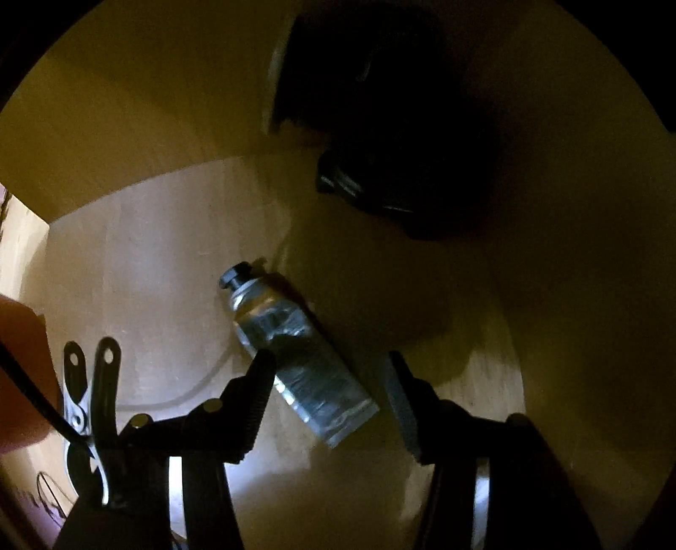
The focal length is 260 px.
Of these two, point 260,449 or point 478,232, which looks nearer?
point 260,449

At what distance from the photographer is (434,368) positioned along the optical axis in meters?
0.134

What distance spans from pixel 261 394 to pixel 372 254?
96mm

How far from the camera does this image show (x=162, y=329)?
0.119m

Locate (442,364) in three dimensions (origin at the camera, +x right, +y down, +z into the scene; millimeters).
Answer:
(67, 45, 136)

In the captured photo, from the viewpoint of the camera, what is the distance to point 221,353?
0.122 metres

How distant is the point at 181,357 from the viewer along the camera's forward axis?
0.385ft

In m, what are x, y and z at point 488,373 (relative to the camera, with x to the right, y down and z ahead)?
(0.105, 0.057, 0.139)

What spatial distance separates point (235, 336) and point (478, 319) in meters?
0.146

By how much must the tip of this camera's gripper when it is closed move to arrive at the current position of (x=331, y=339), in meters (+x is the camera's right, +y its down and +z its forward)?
(0.002, -0.007, 0.000)

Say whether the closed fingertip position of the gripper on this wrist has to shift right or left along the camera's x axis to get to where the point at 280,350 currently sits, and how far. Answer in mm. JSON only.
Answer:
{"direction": "left", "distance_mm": 23}

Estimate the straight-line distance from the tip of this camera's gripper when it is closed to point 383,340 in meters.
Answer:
0.031

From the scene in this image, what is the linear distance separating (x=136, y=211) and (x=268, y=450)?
0.169m

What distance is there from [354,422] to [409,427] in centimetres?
4.6

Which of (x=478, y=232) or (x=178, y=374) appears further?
(x=478, y=232)

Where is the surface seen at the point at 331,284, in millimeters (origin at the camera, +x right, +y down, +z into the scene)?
(2, -1, 138)

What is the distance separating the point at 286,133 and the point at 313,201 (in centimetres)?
5.9

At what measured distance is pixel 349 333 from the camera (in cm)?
13.3

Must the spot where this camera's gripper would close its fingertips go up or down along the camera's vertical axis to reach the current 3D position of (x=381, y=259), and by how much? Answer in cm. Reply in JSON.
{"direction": "up", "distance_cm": 5.0}

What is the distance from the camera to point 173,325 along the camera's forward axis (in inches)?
4.76

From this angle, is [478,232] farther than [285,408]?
Yes

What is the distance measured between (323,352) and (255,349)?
0.033 meters

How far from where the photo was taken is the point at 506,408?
5.30 inches

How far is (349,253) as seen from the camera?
0.144m

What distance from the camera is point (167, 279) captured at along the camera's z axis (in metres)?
0.126
